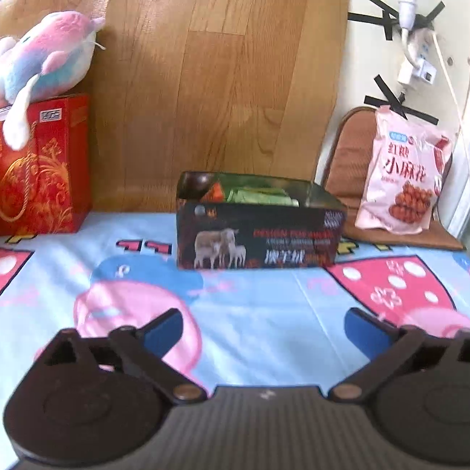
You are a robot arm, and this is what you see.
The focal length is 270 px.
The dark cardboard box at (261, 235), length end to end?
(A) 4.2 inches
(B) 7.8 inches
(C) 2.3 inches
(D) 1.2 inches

(B) 7.8 inches

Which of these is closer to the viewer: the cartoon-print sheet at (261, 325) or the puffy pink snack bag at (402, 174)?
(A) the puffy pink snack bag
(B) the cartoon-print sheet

(B) the cartoon-print sheet

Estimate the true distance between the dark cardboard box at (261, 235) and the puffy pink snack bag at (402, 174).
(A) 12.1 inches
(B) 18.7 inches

(A) 12.1 inches

